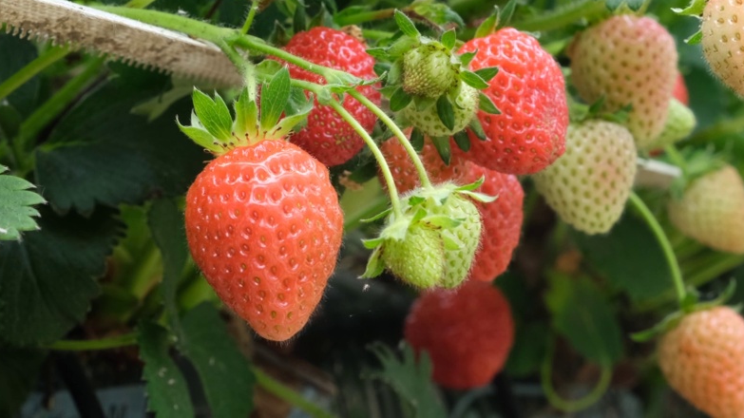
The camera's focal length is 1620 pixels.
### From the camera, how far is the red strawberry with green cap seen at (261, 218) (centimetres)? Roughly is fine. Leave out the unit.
31

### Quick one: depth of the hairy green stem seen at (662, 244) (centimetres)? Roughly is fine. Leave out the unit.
47

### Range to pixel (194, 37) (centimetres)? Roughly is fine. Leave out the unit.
35

